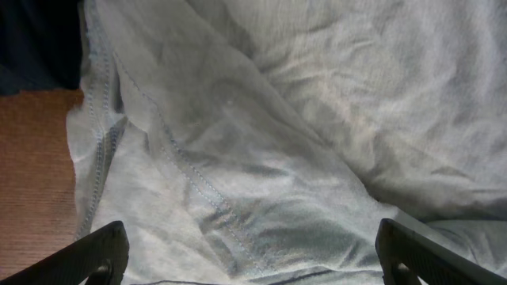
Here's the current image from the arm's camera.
Which side of the image has the dark garment at [41, 52] in it, left or right?
Answer:
Left.
If you stood opposite the camera facing the lens, which side is the dark garment at [41, 52] on, right or left?
Answer:
Right.
